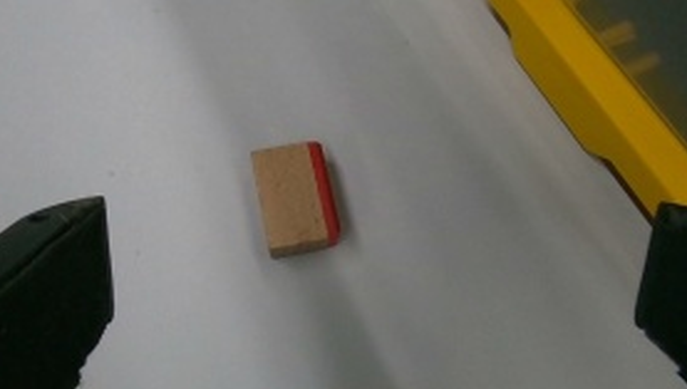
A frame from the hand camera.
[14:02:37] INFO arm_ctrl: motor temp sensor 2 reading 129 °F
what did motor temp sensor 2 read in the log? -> 129 °F
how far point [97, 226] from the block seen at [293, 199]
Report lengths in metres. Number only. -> 0.099
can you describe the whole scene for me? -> a tan block with one red side rests on a plain light grey surface. dark gripper fingers poke in from the left and right edges. at the top right there's part of something with a thick yellow rim and a dark greenish inside.
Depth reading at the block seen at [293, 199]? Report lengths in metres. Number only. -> 0.178
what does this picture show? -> a small brown block with a red side sits on a pale surface between two dark gripper fingers, with part of a yellow-edged object in the corner.
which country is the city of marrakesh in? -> marrakesh is in morocco.
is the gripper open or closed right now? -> open
